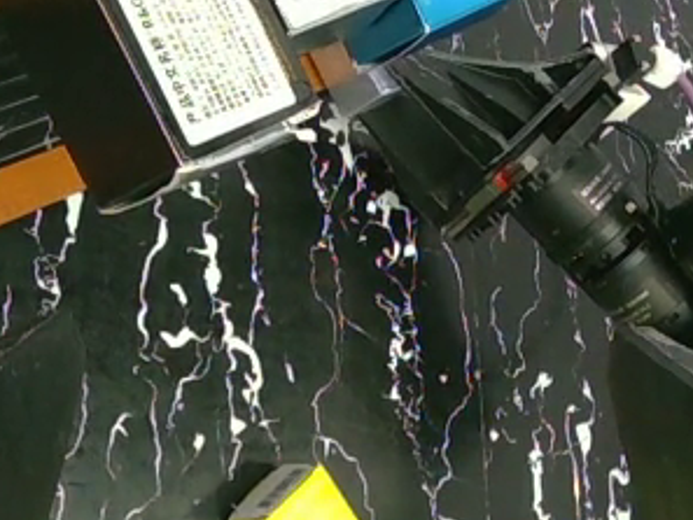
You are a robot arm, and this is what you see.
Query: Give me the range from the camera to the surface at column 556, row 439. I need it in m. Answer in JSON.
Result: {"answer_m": 0.559}
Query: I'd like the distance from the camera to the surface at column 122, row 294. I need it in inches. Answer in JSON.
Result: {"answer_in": 16.1}
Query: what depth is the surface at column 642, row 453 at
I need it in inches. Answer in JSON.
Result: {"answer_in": 5.2}
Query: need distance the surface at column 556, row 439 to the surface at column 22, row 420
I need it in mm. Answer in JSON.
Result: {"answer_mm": 477}
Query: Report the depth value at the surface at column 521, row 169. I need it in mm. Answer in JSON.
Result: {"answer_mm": 428}
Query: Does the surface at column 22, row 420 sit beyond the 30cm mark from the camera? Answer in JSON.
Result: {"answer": false}
